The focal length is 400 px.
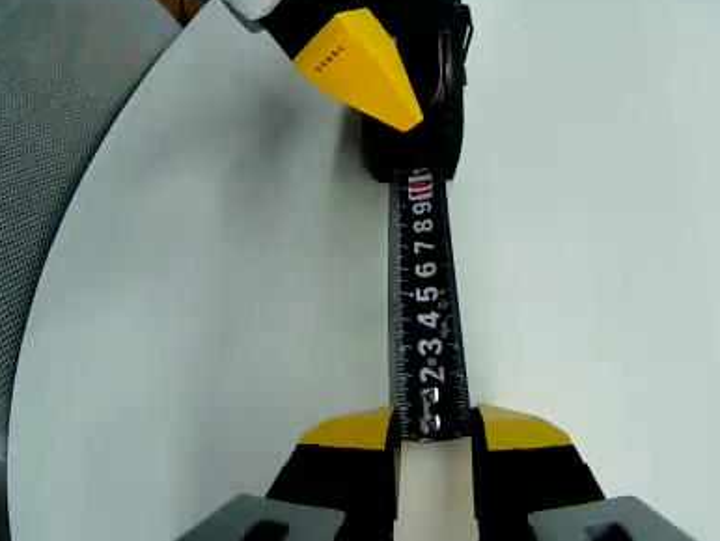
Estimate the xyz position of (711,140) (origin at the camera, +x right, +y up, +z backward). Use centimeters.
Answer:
(20.6, 7.2, -15.6)

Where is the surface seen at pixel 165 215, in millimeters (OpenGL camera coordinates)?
(-112, 28, -206)

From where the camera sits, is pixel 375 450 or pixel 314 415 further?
pixel 314 415

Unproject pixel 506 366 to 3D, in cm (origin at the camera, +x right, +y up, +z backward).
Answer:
(5.2, -3.6, -13.5)

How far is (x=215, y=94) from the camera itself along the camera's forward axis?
0.257m

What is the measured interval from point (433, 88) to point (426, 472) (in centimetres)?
14.2

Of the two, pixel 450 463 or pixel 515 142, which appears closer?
pixel 450 463

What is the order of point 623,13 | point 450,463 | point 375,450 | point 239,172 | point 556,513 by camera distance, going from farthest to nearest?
point 623,13, point 239,172, point 450,463, point 375,450, point 556,513

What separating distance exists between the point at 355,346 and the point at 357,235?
0.162 ft

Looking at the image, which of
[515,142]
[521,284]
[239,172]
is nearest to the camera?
[521,284]

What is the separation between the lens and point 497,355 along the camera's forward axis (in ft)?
0.451

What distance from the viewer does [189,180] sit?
0.706 feet

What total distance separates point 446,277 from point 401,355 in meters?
0.033

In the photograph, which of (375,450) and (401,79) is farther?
(401,79)

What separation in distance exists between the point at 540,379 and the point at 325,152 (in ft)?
0.495

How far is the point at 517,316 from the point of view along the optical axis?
0.142m

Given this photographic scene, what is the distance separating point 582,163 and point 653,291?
0.244ft

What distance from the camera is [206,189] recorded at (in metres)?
0.208

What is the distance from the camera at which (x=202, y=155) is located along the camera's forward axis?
0.732ft

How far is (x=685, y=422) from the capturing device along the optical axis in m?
0.105

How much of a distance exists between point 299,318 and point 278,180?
0.256 feet

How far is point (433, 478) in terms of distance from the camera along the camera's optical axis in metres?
0.122

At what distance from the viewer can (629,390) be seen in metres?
0.118
